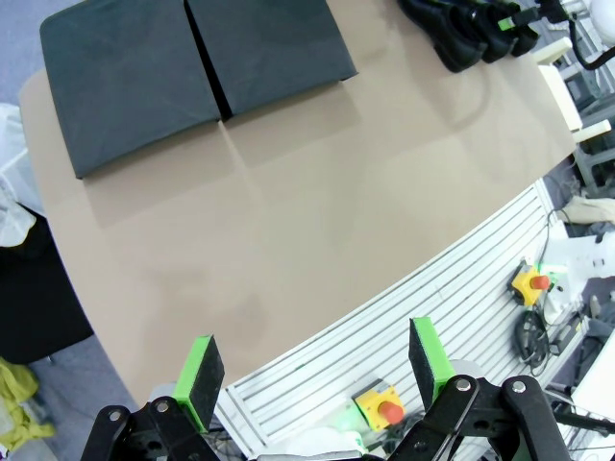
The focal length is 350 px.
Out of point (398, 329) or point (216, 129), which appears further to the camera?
point (398, 329)

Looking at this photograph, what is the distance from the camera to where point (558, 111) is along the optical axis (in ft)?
2.527

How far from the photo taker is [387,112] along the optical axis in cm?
58.6

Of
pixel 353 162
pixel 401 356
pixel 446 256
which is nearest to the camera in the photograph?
pixel 353 162

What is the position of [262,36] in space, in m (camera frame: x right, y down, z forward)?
(-0.071, -0.291, 0.443)

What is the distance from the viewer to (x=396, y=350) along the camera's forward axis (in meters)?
0.693

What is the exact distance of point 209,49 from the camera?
1.369 ft

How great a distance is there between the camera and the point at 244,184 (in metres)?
0.500

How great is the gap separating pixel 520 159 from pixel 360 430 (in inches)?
26.93

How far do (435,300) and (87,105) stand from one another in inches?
29.32

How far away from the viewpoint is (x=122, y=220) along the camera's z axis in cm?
44.3

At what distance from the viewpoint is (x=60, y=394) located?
1076mm

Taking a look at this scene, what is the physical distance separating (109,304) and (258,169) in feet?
0.966

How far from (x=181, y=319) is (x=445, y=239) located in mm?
455

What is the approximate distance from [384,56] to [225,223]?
0.439 meters

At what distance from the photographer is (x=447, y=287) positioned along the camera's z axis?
0.743 metres

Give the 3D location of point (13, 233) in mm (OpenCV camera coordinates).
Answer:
(-887, -9, 763)

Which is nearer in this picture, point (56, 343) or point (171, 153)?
point (171, 153)

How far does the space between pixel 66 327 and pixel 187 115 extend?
82.0 cm

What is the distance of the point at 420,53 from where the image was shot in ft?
2.072

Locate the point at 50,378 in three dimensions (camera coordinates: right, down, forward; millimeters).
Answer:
(-1092, 593, 1072)

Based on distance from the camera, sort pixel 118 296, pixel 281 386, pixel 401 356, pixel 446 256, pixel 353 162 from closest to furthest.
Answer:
pixel 118 296 < pixel 353 162 < pixel 281 386 < pixel 401 356 < pixel 446 256

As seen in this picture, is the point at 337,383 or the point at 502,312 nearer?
the point at 337,383
